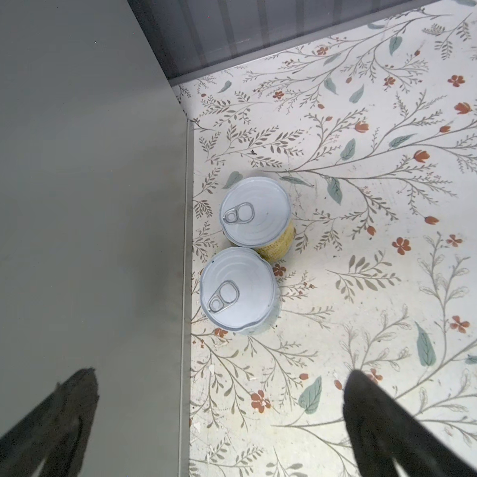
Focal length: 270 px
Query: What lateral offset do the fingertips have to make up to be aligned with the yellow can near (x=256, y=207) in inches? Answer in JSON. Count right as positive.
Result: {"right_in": 1.6}
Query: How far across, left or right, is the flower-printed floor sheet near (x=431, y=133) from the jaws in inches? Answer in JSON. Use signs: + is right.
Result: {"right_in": 9.8}
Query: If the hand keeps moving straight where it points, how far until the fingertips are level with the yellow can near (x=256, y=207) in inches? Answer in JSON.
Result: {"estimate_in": 7.7}
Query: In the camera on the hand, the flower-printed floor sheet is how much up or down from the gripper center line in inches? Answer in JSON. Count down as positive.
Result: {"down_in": -1.7}
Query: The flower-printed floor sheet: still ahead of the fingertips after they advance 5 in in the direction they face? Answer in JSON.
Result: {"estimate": true}
